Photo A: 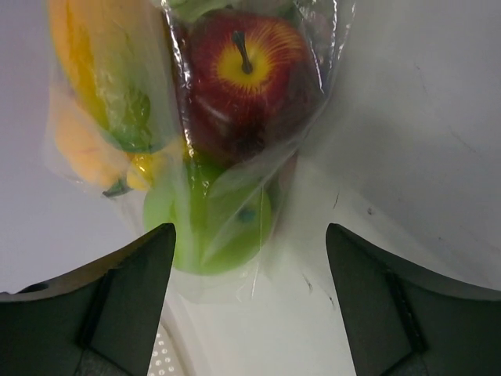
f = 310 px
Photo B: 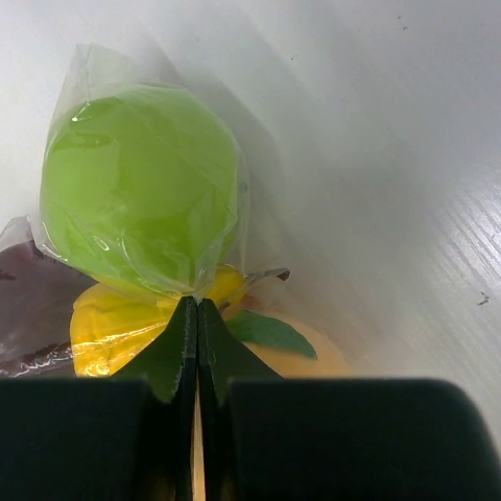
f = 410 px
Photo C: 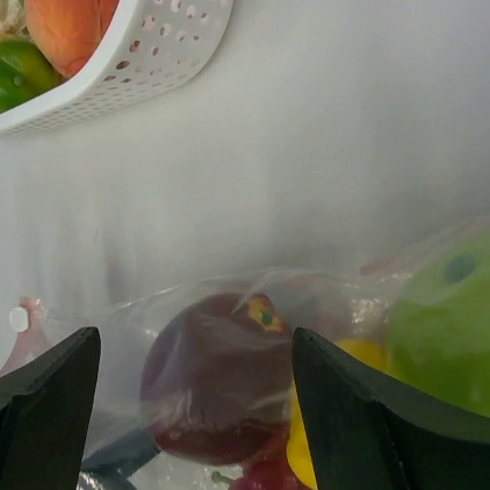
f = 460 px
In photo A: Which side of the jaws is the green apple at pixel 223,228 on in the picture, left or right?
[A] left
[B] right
[A] left
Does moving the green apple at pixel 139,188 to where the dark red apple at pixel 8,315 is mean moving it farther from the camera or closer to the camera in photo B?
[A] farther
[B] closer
[A] farther
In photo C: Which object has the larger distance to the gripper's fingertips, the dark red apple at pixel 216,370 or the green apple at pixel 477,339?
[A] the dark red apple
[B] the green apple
[B] the green apple
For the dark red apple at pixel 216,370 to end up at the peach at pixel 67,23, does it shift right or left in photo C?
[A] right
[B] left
[B] left
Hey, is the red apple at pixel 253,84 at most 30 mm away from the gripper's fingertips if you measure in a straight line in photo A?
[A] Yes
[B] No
[B] No
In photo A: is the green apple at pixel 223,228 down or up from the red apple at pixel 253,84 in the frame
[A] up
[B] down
[B] down
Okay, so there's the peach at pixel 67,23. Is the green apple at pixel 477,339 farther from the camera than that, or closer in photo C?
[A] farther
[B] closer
[B] closer
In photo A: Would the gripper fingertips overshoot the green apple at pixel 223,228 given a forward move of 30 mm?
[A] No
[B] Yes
[B] Yes
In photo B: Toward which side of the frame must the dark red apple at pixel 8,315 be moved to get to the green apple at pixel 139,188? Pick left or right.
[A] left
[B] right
[B] right
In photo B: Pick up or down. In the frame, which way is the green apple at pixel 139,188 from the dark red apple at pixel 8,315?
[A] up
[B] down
[A] up
